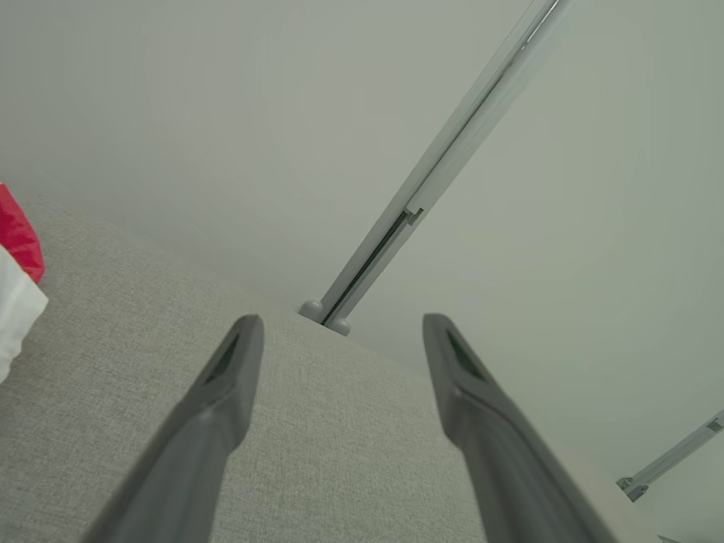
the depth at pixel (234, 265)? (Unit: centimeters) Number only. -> 74.2
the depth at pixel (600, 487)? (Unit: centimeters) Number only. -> 57.7
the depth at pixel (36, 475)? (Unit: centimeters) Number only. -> 16.9
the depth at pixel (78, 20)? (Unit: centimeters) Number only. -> 55.8
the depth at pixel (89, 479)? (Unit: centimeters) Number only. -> 18.1
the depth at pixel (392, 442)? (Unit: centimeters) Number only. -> 34.4
